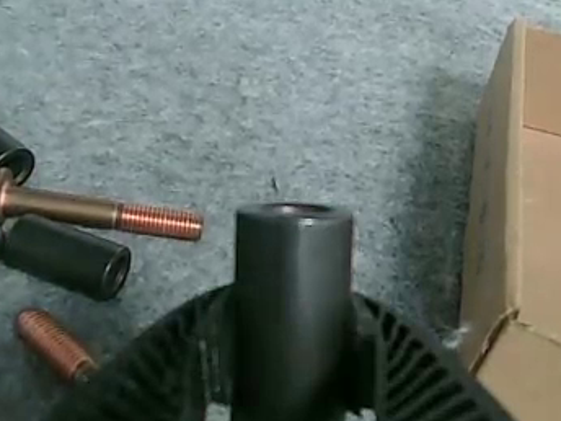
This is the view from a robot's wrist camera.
Estimate the real-world distance between the black sleeve @ column 292, row 268 and the point at column 274, row 291. (in cm)
Answer:
0.5 cm.
How far is the point at column 457, row 196 beyond the point at column 274, row 291 as seen from the camera?
[A] 16.8 cm
[B] 32.1 cm
Answer:
A
Which would the camera see as farther away: the point at column 193, row 33 or the black sleeve @ column 292, row 268?
[A] the black sleeve @ column 292, row 268
[B] the point at column 193, row 33
Answer:
B
Is the point at column 269, row 271 nearer the camera than the point at column 351, row 79, or is it the reverse?
[A] the point at column 269, row 271
[B] the point at column 351, row 79
Answer:
A
Distance of the point at column 372, row 266 from the lens?
[A] 25.7 cm
[B] 17.1 cm
Answer:
A
What's the depth to the point at column 346, row 312?
[A] 1.5 cm
[B] 3.0 cm
[C] 6.0 cm
[D] 12.3 cm
Answer:
D
